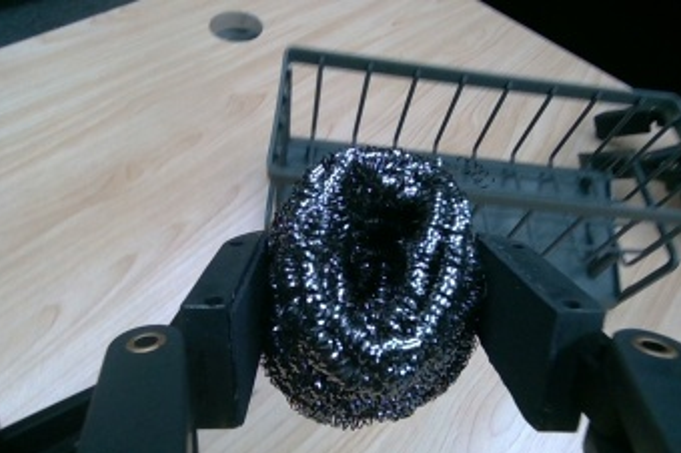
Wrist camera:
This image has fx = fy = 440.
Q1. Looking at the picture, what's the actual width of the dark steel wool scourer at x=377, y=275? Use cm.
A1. 4.2 cm

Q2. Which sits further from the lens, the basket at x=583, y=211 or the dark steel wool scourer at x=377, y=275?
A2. The basket

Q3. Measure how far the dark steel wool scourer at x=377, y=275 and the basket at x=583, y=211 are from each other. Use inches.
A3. 6.9 in

